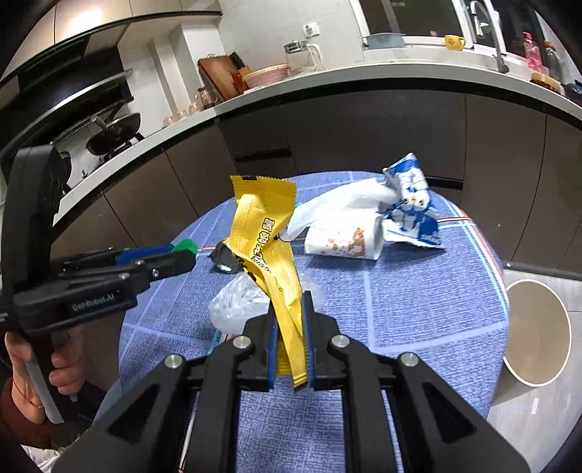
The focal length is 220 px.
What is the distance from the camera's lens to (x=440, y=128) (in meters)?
0.532

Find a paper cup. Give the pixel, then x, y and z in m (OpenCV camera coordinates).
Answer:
[344, 238], at (0.058, -0.003, 0.245)

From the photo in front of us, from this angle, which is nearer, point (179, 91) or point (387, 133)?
point (387, 133)

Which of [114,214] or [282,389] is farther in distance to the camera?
[114,214]

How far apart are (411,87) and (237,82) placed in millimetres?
1093

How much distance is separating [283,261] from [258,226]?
0.025 meters

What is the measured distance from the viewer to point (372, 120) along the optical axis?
63.9 centimetres

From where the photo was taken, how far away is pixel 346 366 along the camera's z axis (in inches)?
2.70

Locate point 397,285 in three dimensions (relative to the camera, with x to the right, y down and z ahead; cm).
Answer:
(11.3, 4.7, 21.7)

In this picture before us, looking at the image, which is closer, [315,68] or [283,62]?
[315,68]

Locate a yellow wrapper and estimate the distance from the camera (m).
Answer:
(267, 233), 0.129 m

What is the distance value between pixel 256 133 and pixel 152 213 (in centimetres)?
55.6

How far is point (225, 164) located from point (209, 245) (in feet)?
2.605

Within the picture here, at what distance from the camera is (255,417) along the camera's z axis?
5.84 inches

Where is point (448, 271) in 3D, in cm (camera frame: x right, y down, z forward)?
(17.5, 3.3, 20.5)

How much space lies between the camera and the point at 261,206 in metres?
0.128

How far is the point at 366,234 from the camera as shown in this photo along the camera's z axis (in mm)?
229

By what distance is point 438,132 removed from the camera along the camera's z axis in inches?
21.49

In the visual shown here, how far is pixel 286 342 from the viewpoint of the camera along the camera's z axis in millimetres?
99
